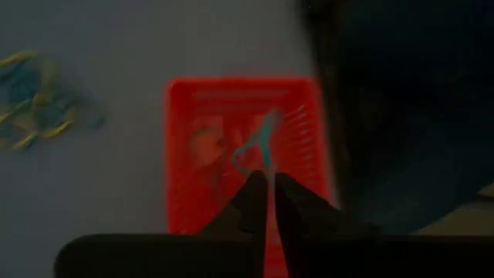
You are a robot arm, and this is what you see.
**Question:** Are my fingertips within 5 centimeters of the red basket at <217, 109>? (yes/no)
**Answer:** No

